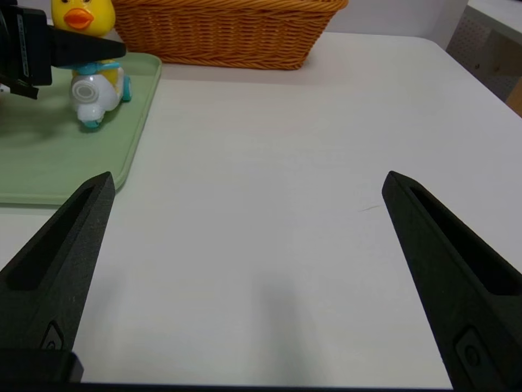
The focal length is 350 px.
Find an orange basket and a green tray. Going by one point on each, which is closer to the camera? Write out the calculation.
Orange basket: at (225, 33), depth ≈ 41.0 cm
Green tray: at (14, 155), depth ≈ 29.9 cm
Compare the depths: 29.9 < 41.0
Answer: green tray
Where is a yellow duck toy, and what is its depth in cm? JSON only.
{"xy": [101, 83], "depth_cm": 31.1}
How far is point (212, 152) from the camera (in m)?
0.316
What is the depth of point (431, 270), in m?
0.088
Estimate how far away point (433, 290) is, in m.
0.087
